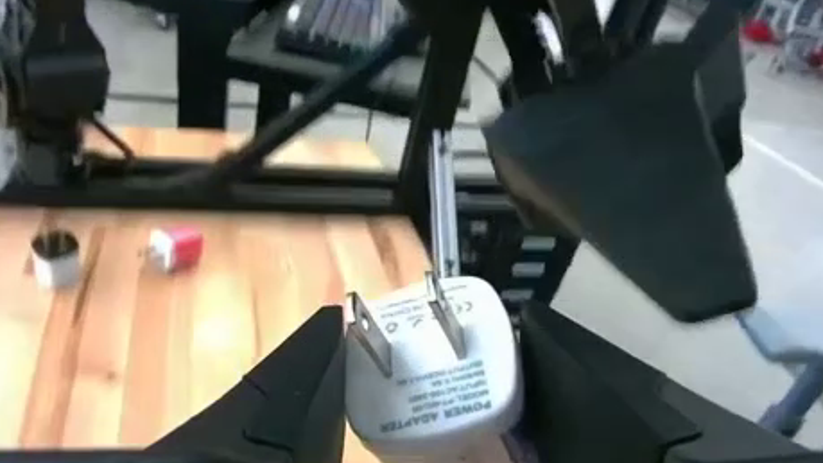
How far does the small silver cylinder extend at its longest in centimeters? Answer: 4.8 cm.
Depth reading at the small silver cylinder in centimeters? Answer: 44.4 cm.
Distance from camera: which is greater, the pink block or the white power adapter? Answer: The pink block.
